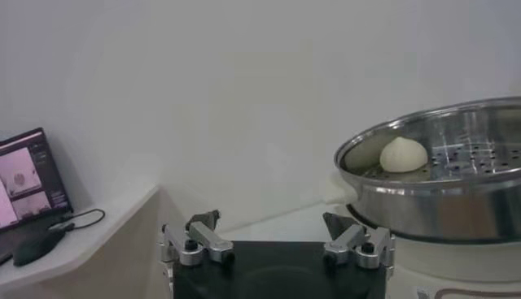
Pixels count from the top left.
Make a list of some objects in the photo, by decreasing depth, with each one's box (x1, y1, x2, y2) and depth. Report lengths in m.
- black laptop: [0, 128, 72, 264], 0.736 m
- black computer mouse: [12, 223, 74, 266], 0.502 m
- white steamed bun: [379, 137, 427, 172], 0.461 m
- metal steamer basket: [335, 98, 521, 244], 0.253 m

